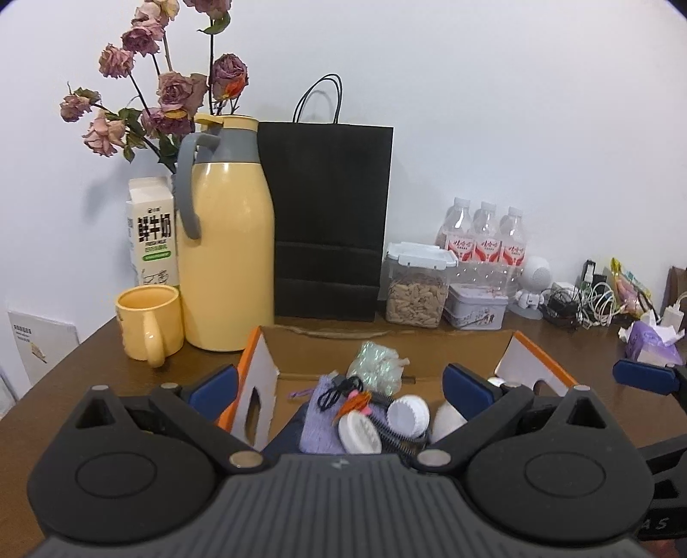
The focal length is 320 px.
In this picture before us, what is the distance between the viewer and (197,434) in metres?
0.07

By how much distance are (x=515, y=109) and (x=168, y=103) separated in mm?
658

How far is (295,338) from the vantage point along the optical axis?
13.92 inches

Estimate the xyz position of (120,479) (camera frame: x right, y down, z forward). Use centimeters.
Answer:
(-4.3, 3.8, 4.3)

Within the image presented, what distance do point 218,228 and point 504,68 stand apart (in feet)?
2.16

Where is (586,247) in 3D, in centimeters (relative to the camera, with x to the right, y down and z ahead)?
(62.4, -10.0, 63.8)

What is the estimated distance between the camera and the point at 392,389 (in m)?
0.32

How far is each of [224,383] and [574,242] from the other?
82.0 cm

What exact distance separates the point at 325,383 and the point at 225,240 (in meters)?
0.21

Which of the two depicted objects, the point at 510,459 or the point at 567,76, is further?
the point at 567,76

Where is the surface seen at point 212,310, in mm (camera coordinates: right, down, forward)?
(-167, 30, 392)

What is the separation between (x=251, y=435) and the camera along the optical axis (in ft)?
0.77

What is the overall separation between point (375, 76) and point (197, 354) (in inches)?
22.84

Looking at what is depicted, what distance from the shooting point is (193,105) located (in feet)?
1.22

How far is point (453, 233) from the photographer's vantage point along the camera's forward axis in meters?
0.59

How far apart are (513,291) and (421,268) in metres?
0.29

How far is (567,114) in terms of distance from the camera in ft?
1.75

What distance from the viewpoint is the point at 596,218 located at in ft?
2.01

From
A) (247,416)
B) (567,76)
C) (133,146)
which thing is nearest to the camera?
(247,416)

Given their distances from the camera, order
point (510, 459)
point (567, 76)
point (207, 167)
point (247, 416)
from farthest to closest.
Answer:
1. point (567, 76)
2. point (207, 167)
3. point (247, 416)
4. point (510, 459)

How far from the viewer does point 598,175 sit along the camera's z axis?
0.58 meters

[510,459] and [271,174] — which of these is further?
[271,174]

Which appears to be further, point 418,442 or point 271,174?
point 271,174
